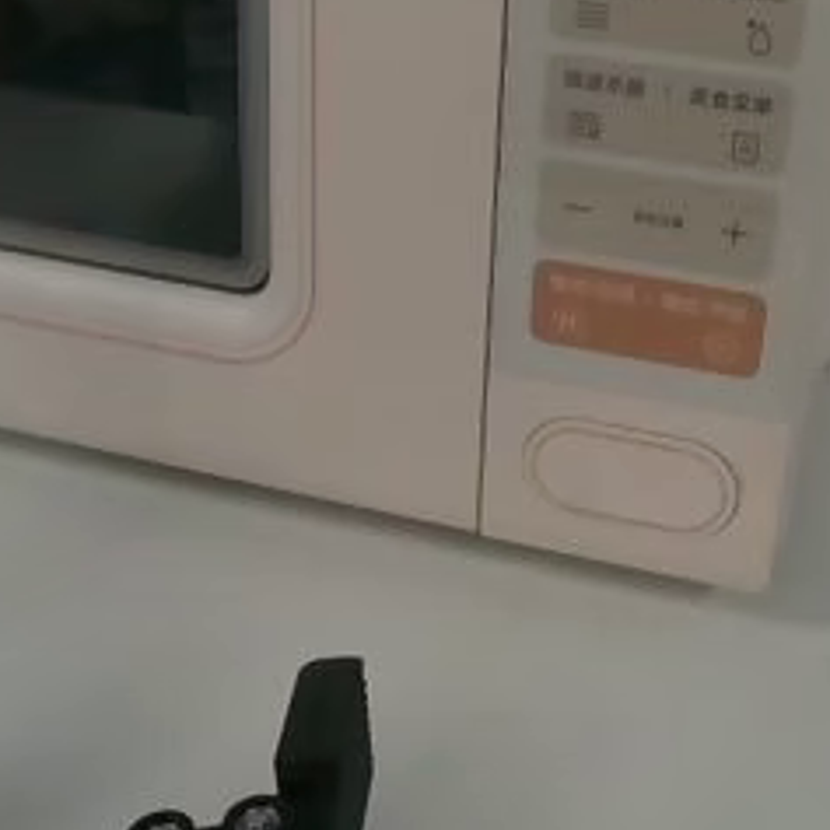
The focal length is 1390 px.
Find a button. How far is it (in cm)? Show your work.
Pixel: (628, 474)
Edges: (528, 456), (738, 496)
Size in the image = √((738 - 528)² + (496 - 456)²) = 214 px
Physical size ≈ 5.6 cm
Depth = focal length × physical size / size in the image = 1390 × 5.6 / 214 = 36.4 cm
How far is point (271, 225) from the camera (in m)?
0.365
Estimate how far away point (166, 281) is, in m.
0.383
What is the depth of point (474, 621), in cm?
36.8
